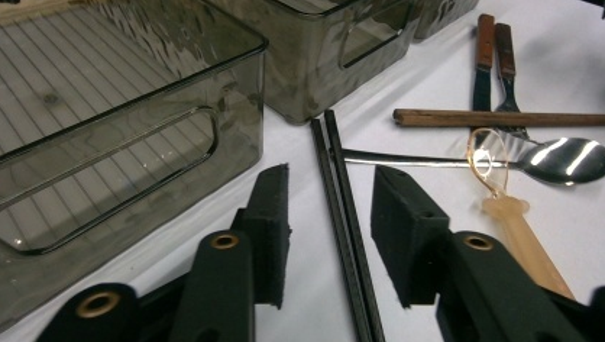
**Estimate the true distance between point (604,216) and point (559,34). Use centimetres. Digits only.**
26.1

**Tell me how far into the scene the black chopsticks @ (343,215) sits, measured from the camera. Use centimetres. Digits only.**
17.5

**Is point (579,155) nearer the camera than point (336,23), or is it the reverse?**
point (336,23)

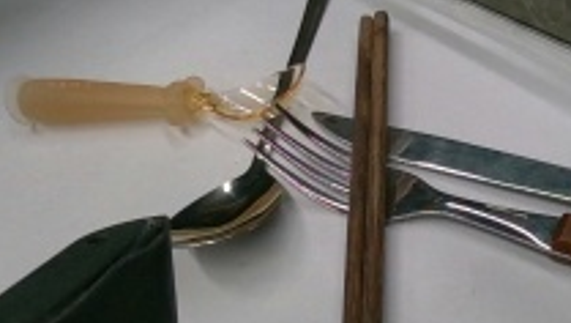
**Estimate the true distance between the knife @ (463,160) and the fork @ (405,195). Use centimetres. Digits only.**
2.4

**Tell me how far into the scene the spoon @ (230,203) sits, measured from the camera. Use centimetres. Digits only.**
19.5

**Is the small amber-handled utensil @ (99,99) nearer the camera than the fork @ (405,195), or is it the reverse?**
fork

